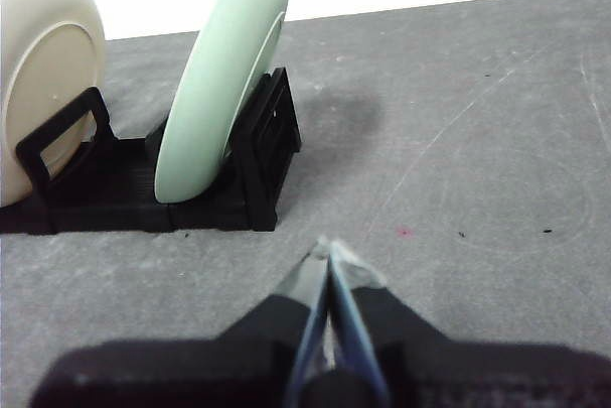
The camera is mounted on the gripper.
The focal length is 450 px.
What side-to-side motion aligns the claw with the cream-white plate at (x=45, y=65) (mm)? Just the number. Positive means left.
203
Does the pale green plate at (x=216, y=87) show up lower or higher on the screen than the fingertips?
higher
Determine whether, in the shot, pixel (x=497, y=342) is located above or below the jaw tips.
below
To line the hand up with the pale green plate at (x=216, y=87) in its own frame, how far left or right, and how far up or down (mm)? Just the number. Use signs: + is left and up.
(60, 23)
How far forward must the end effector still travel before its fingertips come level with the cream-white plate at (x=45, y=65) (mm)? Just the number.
216
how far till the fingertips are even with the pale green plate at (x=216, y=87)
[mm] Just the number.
126
